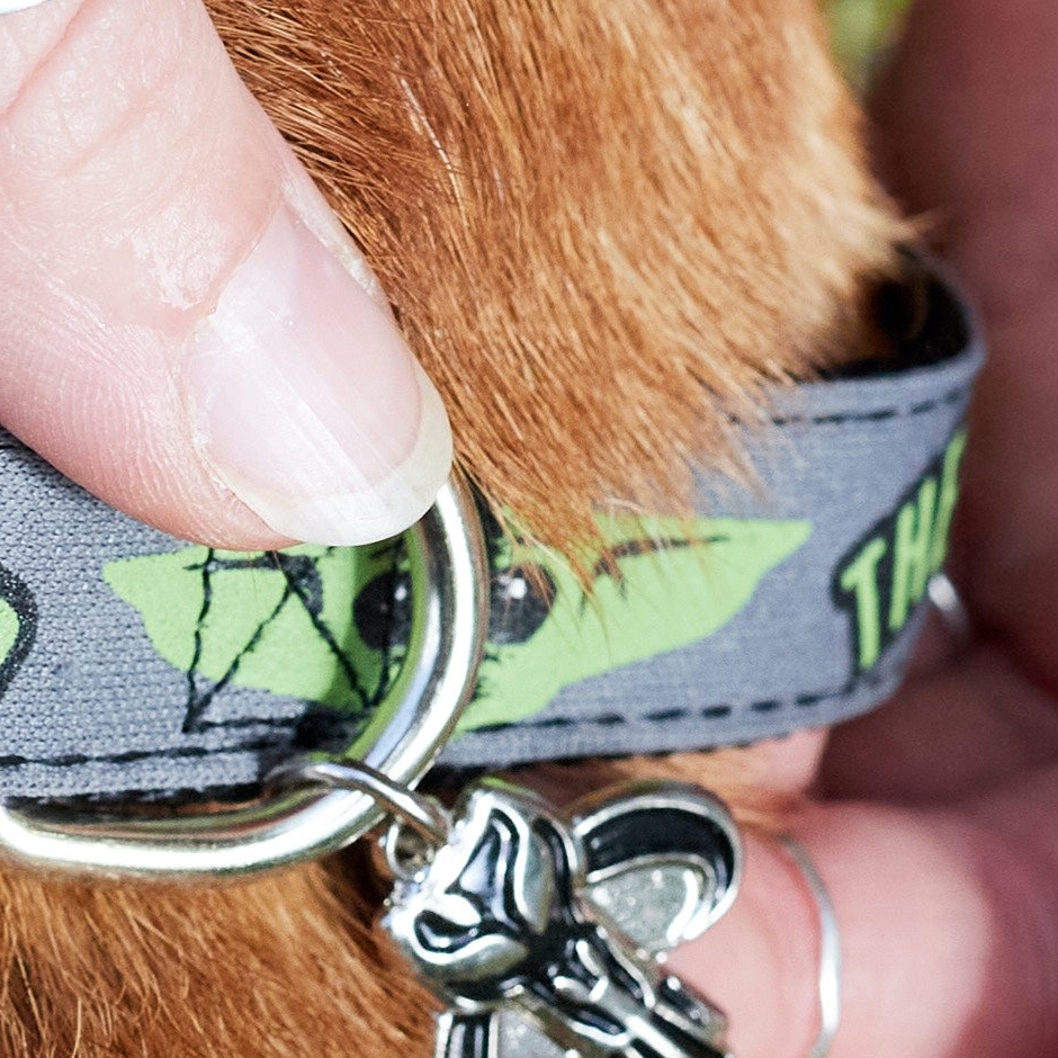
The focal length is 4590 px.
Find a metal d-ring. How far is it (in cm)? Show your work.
Location: (315, 776)
Opposite edges: (48, 876), (487, 627)
Span in pixels = √((487 - 48)² + (876 - 627)²) = 505 px
True span ≈ 2.5 cm
Depth = focal length × true span / span in pixels = 4590 × 2.5 / 505 = 22.7 cm
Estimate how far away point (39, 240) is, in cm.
20.4
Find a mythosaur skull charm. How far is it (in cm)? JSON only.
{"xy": [564, 961], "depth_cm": 23.5}
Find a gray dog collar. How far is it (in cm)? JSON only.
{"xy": [230, 654], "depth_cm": 22.3}
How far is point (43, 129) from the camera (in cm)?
20.1
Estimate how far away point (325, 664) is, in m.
0.23
